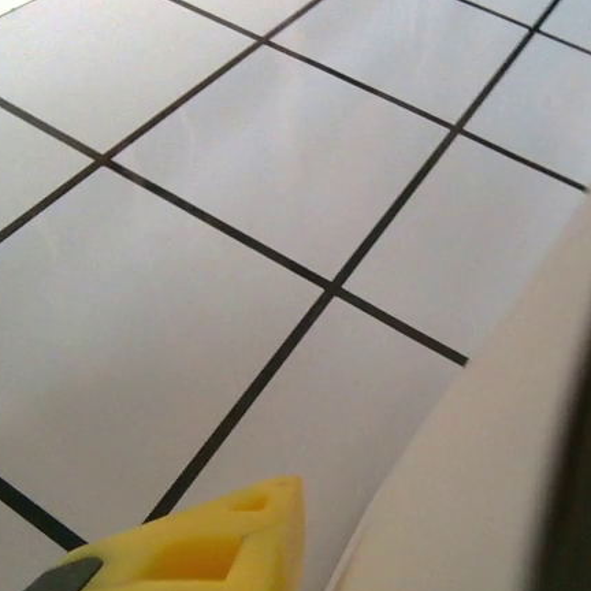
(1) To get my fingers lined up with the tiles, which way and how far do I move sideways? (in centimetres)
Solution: 3.8 cm to the left
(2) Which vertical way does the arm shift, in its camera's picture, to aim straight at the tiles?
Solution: up
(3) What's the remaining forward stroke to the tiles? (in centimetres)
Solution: approximately 14.4 cm
